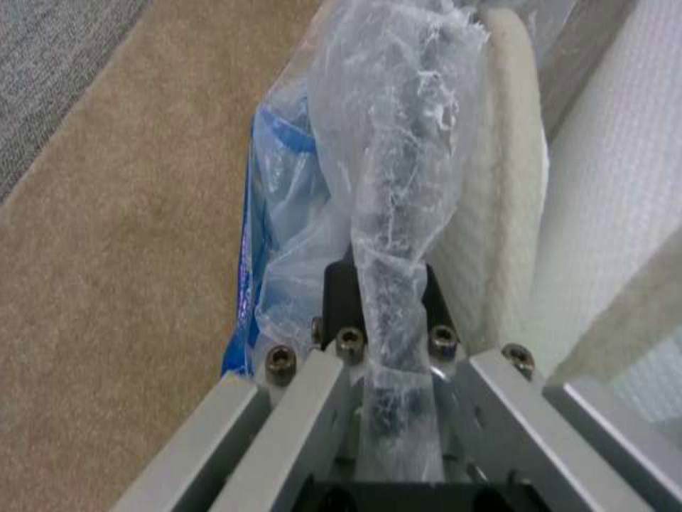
- From where this photo was taken, how far away is point (202, 249)? (Unit: centimetres) Round it.
= 40
- Let me know the depth of point (190, 73). (Unit: centimetres) Round it.
= 49
- How far is it from point (247, 77) over to point (142, 385)? (Unit: centimetres) Round it.
= 35
- How far from point (202, 249) is point (190, 73)? (Unit: centimetres) Round it.
= 22
- Let me check the distance from point (113, 261) to point (101, 382). (Unit: centimetres) Round it.
= 10
